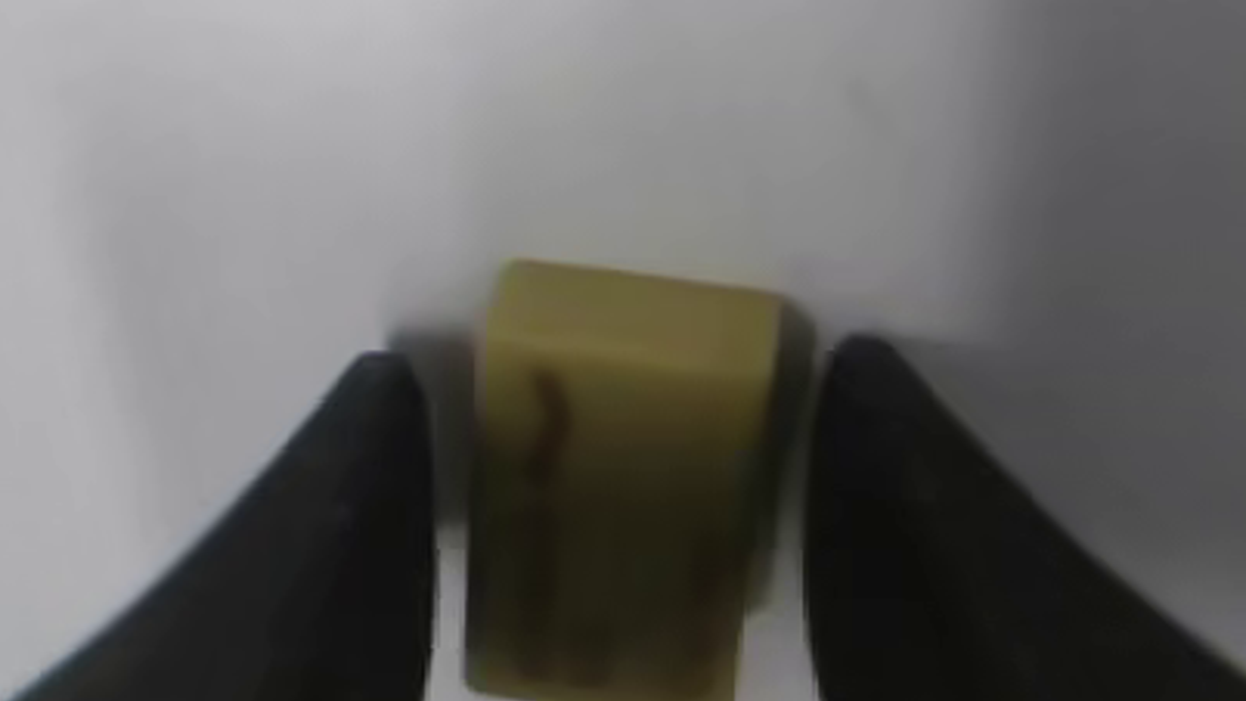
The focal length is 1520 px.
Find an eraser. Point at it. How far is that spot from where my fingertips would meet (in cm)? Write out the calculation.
Where the fingertips would meet: at (626, 460), depth ~ 12.1 cm
Eraser: at (612, 485), depth ~ 10.5 cm
Forward = object depth - fingertip depth = 10.5 - 12.1 = -1.6 cm
Right of the fingertips ~ -0.1 cm
Down from the fingertips ~ -0.2 cm
Straight-line distance = sqrt(forward**2 + right**2 + down**2) = sqrt((-1.6)**2 + (-0.1)**2 + (-0.2)**2) = 1.6 cm
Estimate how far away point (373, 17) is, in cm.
10.6
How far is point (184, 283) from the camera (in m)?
0.116
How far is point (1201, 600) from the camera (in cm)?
11.9
